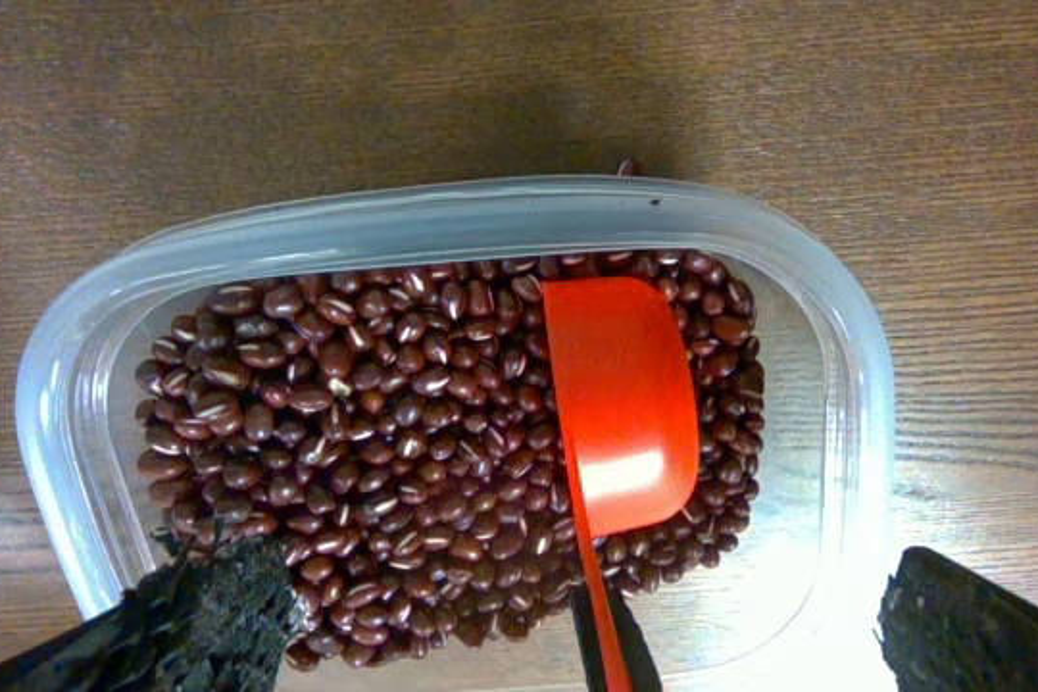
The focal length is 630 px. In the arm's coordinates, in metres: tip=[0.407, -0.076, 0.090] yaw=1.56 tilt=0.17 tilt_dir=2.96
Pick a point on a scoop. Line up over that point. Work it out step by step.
Scoop: at (621, 406)
Spot straight below the gripper: (591, 475)
Offset right in the picture ≈ 0.006 m
Offset up in the picture ≈ 0.013 m
Picture right, in the arm's axes = (cos(yaw), sin(yaw)) = (cos(1.56), sin(1.56)) = (0.011, 1.000)
Picture up, in the arm's axes = (-sin(yaw), cos(yaw)) = (-1.000, 0.011)
Move = offset right · picture right + offset up · picture up = 0.006 · (0.011, 1.000) + 0.013 · (-1.000, 0.011) = (-0.013, 0.006) m
New position = tip + move = (0.407, -0.076) + (-0.013, 0.006) = (0.394, -0.070) m
Distance to move = √((-0.013)² + 0.006²) = 0.014 m
Already lined up (within 0.02 m)? 0.014 < 0.02, so yes
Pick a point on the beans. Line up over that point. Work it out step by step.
Beans: at (373, 443)
Spot straight below the gripper: (591, 475)
Offset right in the picture ≈ -0.048 m
Offset up in the picture ≈ 0.001 m
Picture right, in the arm's axes = (cos(yaw), sin(yaw)) = (cos(1.56), sin(1.56)) = (0.011, 1.000)
Picture up, in the arm's axes = (-sin(yaw), cos(yaw)) = (-1.000, 0.011)
Move = offset right · picture right + offset up · picture up = -0.048 · (0.011, 1.000) + 0.001 · (-1.000, 0.011) = (-0.002, -0.048) m
New position = tip + move = (0.407, -0.076) + (-0.002, -0.048) = (0.405, -0.124) m
Distance to move = √((-0.002)² + (-0.048)²) = 0.048 m
Already lined up (within 0.02 m)? 0.048 ≥ 0.02, so no
